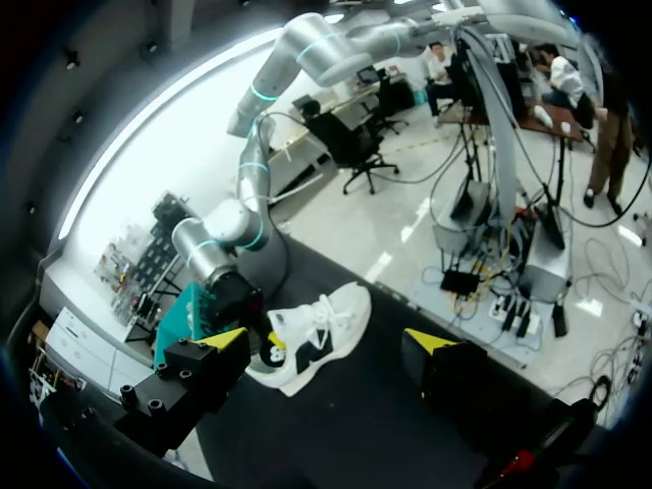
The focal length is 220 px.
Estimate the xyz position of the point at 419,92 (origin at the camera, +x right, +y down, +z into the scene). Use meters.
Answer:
(1.906, -3.256, 3.250)

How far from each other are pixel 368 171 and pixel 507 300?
1849mm

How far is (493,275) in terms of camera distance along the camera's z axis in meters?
0.831

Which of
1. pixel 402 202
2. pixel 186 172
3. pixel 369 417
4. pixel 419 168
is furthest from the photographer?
pixel 186 172

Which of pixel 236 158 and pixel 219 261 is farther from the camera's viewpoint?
pixel 236 158

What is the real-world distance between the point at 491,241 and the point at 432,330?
97.1cm

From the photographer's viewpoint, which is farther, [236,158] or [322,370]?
[236,158]

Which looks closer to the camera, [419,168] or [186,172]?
[419,168]

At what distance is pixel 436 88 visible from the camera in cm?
208.6

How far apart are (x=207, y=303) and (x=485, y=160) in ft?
7.863

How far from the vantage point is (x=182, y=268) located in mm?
2772

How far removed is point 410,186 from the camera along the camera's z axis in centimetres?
189.5

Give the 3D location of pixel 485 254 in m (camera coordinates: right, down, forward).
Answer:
(0.839, 0.021, 0.915)

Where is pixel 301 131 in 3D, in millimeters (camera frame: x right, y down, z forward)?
(-376, -1731, 2805)

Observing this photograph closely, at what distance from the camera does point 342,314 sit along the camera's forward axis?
385 millimetres

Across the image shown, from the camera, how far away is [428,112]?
2936 mm

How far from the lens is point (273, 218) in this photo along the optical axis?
10.075 ft

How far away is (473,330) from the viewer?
2.524 ft

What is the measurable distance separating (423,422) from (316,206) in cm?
251.9

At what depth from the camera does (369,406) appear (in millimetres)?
294

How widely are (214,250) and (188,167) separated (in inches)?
110.58

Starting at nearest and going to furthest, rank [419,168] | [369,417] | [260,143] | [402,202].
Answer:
[369,417] → [260,143] → [402,202] → [419,168]

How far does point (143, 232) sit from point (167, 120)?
5.216ft
